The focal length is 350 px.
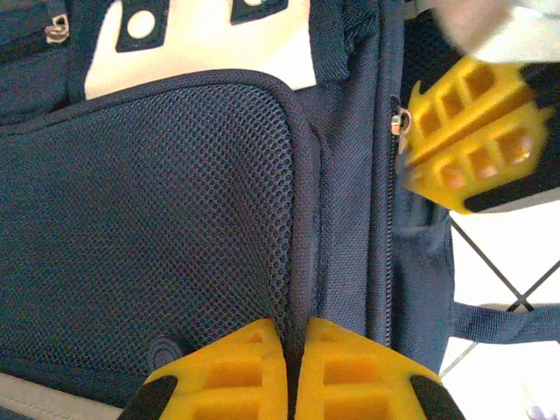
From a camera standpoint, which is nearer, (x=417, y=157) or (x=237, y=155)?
(x=237, y=155)

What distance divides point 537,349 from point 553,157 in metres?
0.204

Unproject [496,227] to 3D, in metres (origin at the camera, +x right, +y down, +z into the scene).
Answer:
(0.151, 0.010, 0.238)

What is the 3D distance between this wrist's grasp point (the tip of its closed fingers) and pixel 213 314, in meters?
0.020

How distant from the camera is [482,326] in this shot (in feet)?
0.760

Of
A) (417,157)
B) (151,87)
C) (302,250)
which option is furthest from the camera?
(417,157)

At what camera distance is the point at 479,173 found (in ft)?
0.374

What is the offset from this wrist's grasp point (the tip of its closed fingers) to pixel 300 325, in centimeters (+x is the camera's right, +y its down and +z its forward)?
(0.4, -0.8, -1.3)

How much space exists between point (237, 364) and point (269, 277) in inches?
0.79

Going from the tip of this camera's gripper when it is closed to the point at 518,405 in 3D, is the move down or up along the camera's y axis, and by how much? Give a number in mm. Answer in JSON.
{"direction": "down", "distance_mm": 95}

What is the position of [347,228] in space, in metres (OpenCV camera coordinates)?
(0.023, 0.006, 0.114)

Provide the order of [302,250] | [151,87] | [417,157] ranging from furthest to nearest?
[417,157], [151,87], [302,250]

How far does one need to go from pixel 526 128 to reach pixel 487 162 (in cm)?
1.5

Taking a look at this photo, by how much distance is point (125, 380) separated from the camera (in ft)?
0.327

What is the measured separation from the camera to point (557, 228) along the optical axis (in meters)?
0.239

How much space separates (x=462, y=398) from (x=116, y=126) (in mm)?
262

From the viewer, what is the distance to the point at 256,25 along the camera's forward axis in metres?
0.126

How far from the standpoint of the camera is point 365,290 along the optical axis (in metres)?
0.118

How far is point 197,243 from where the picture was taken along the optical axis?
9.6cm

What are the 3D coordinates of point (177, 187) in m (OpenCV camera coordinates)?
(-0.029, -0.007, 0.099)

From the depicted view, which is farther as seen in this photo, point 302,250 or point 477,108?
point 477,108

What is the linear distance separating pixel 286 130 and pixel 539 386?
264mm

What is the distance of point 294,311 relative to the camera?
79 mm

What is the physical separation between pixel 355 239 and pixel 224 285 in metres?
0.048

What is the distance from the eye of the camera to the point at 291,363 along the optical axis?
7.2 cm

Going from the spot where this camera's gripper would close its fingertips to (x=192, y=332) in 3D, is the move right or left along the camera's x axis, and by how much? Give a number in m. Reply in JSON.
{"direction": "left", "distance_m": 0.026}
